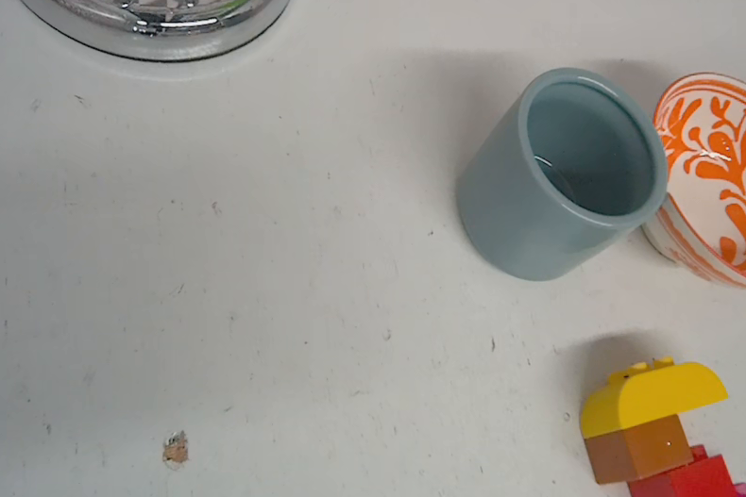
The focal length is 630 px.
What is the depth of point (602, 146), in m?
0.312
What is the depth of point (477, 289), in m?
0.314
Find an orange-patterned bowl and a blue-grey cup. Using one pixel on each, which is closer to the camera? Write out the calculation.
Orange-patterned bowl: at (745, 223), depth ≈ 36.6 cm
Blue-grey cup: at (581, 160), depth ≈ 32.4 cm
Compare the depths: 32.4 < 36.6
Closer: blue-grey cup
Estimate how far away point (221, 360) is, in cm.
26.2
